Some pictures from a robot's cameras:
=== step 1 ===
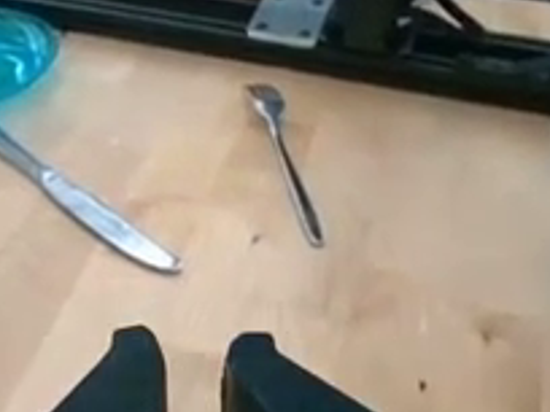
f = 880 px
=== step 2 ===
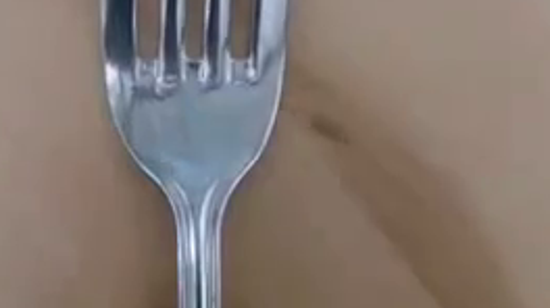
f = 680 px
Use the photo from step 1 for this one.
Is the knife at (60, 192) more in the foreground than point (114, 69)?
yep
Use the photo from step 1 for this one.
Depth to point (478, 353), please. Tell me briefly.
Roughly 45 centimeters.
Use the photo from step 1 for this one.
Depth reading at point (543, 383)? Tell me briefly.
Roughly 44 centimeters.
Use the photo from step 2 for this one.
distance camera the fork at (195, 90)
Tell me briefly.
That's 10 centimeters.
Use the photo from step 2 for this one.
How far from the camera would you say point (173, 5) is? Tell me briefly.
10 centimeters from the camera.
